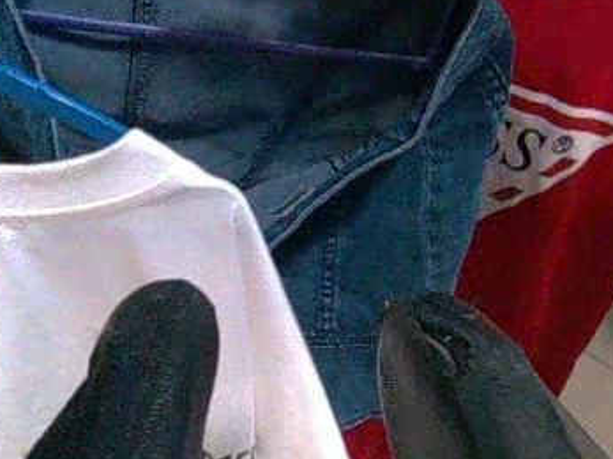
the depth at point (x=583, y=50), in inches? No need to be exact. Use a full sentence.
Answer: Point (x=583, y=50) sits 20 inches from the camera.
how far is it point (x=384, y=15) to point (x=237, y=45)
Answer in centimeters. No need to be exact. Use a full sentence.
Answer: The 3D distance between point (x=384, y=15) and point (x=237, y=45) comes to 7 centimeters.
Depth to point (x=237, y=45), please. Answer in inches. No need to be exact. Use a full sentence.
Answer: In camera coordinates, point (x=237, y=45) has a depth of 13 inches.
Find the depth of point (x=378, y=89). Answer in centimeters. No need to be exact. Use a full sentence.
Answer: Seen from the camera, point (x=378, y=89) lies at a depth of 35 centimeters.
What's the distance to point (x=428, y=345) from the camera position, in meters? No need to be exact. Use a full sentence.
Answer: The distance between the lens and point (x=428, y=345) is 0.09 meters.
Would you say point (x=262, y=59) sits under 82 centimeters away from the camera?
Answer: Yes.
